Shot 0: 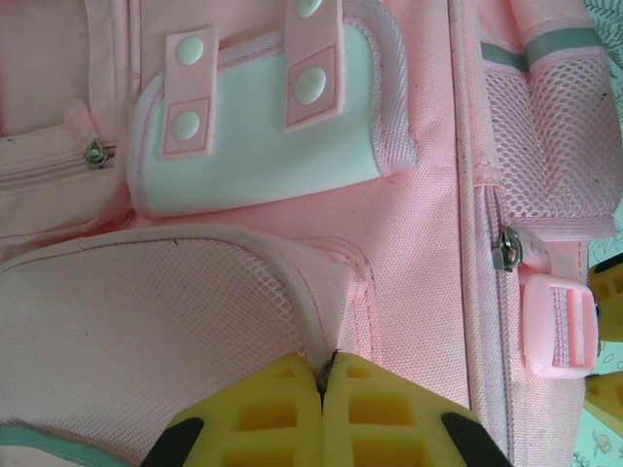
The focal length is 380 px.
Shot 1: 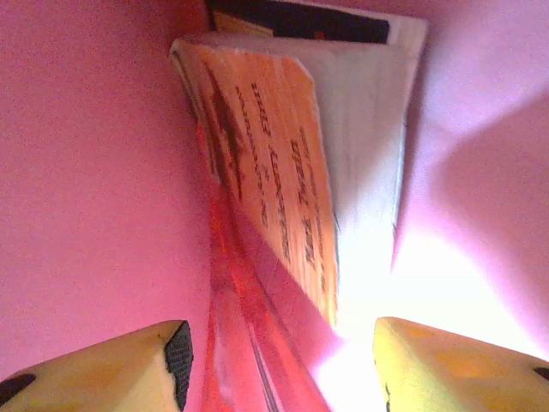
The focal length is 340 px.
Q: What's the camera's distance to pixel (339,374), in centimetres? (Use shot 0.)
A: It's roughly 7.8 cm from the lens.
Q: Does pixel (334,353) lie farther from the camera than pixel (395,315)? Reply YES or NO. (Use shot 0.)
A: NO
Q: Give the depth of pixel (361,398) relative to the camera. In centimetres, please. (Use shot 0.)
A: The depth is 7.0 cm.
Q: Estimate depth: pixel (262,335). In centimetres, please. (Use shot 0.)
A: It's about 9.2 cm away.
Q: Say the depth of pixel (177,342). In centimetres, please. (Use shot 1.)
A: I'd estimate 8.2 cm.
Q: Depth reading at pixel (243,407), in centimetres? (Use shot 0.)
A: It's roughly 6.9 cm from the lens.
